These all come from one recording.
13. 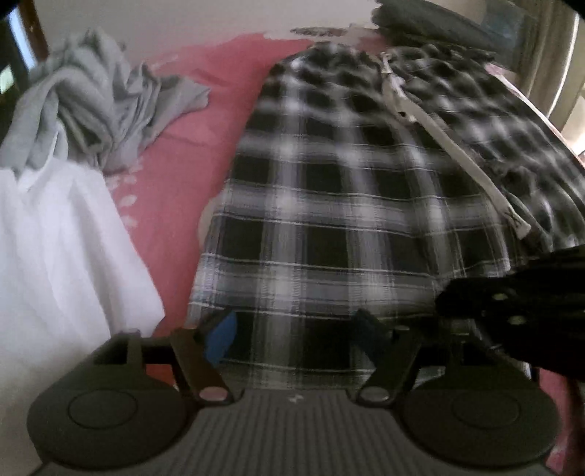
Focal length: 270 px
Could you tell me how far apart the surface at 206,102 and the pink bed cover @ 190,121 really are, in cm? 3.9
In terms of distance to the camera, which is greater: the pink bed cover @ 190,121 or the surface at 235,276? pink bed cover @ 190,121
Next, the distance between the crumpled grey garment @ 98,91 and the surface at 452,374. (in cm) 32.2
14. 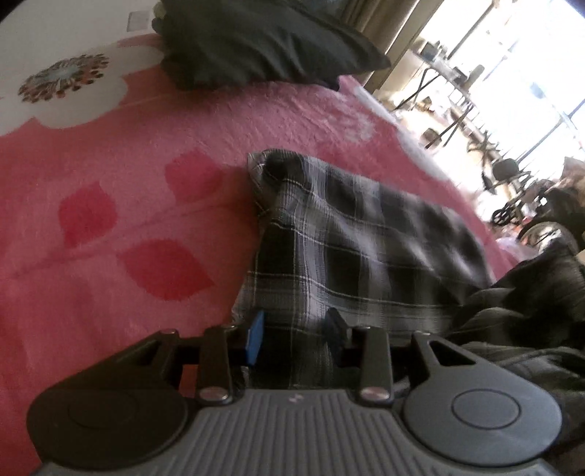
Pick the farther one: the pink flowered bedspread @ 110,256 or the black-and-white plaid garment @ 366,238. black-and-white plaid garment
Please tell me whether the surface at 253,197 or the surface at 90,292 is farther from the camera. surface at 253,197
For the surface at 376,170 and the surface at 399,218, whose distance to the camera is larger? surface at 376,170
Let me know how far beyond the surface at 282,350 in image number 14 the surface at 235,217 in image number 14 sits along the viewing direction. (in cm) 5.2
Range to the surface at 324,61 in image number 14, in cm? 23.8
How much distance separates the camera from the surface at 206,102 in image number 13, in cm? 29.0
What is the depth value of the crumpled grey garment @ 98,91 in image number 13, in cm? 18.2
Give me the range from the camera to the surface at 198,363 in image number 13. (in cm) 7.6
